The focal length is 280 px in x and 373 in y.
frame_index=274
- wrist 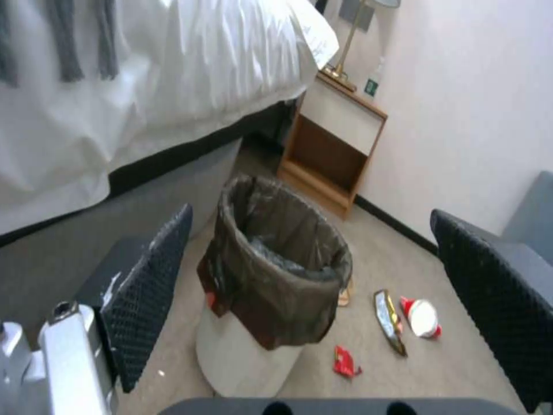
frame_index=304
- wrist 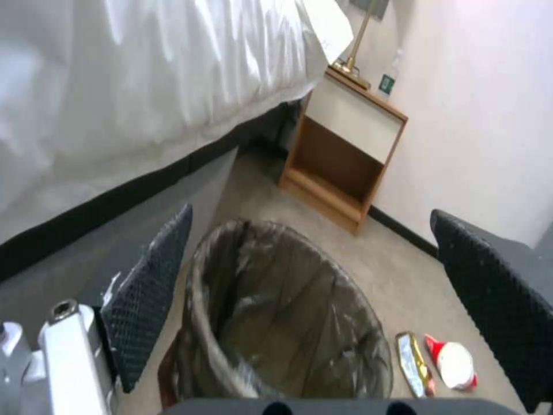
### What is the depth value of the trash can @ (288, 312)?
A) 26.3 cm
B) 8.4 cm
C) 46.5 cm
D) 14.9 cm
C

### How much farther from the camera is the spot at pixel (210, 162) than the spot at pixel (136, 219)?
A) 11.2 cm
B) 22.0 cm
B

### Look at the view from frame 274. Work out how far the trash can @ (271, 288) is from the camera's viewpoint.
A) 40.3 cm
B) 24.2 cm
A

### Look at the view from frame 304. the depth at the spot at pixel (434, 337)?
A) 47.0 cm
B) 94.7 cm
B

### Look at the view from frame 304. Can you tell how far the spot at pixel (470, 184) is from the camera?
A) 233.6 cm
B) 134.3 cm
B

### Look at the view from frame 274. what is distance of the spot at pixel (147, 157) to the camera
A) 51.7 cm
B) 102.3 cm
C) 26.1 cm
A

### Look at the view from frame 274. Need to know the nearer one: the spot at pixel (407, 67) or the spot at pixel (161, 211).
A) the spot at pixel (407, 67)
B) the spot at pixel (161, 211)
B

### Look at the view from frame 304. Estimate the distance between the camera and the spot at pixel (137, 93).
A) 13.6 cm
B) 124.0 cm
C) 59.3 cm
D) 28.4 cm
D

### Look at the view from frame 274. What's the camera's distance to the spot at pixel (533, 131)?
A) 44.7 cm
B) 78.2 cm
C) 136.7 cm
C

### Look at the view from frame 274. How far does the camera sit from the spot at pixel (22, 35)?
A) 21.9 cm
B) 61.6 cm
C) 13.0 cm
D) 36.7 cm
A

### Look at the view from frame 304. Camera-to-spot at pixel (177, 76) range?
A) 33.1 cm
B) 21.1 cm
A

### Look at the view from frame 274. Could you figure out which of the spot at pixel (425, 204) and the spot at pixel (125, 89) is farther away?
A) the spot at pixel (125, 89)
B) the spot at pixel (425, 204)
B

